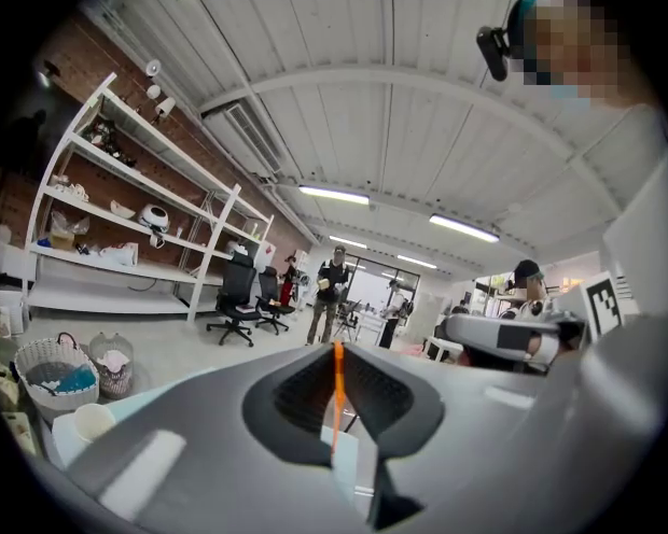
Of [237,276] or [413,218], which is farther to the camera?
[413,218]

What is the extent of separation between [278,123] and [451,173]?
232.3 centimetres

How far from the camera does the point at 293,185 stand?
2.927 meters

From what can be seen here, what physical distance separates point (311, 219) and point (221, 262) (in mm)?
2920

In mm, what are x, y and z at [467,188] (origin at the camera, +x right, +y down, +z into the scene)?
(1782, -1051, 1701)

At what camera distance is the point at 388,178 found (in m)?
2.173

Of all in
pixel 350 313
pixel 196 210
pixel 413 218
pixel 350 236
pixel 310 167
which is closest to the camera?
pixel 196 210

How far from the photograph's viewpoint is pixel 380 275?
5099mm

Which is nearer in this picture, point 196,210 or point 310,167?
point 196,210

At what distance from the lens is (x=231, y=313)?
5.382 feet

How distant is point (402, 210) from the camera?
8.226ft

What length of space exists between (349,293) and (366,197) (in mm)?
3535

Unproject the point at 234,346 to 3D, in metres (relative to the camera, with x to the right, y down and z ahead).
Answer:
(-1.221, 0.973, 1.688)

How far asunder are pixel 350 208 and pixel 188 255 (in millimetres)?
3214

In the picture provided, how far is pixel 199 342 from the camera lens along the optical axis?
4.597ft

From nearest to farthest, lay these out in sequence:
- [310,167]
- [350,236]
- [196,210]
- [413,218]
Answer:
1. [196,210]
2. [310,167]
3. [413,218]
4. [350,236]

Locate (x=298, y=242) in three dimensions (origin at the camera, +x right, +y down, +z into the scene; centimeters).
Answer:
(-120.0, -83.4, 545.7)

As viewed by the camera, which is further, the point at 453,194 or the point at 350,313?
the point at 350,313

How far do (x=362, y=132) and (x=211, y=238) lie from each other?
224.4cm

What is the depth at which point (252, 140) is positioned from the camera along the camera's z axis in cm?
172.9

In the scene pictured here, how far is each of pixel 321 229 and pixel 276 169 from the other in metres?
2.655

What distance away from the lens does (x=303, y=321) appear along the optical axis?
3.843 metres

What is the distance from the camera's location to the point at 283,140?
1.989 meters
